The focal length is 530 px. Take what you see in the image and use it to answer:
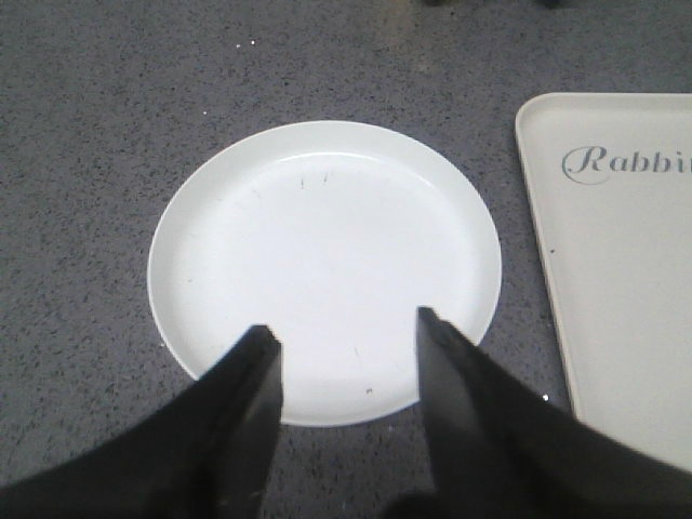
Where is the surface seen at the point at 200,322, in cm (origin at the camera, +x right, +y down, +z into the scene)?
(-7.6, 4.5, 27.6)

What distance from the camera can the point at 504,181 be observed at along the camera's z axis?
330 millimetres

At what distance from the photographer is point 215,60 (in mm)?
401

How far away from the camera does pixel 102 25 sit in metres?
0.429

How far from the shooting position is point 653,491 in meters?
0.060

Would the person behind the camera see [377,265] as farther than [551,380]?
Yes

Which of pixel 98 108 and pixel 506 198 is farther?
pixel 98 108

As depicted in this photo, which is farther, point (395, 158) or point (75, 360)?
point (395, 158)

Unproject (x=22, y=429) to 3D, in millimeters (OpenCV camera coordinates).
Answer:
(-150, 90, 247)

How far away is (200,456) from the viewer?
69 mm

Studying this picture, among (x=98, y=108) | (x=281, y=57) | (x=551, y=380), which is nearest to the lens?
(x=551, y=380)

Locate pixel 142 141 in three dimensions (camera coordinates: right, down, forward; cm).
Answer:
(-13.6, -6.3, 35.4)

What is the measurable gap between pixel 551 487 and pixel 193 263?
0.257m

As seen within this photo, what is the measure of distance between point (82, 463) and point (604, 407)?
0.792 ft

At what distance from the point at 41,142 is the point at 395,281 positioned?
0.253 metres

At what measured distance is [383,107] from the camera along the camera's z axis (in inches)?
14.61

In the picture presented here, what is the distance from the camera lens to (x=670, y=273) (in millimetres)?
285

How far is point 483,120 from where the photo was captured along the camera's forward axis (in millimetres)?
360

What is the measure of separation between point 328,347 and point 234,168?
0.127 m

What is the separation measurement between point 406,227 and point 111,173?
0.620 feet

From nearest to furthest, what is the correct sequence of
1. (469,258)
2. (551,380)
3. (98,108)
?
(551,380)
(469,258)
(98,108)

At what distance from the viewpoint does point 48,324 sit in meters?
0.278

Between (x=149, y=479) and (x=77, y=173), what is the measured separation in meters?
0.318
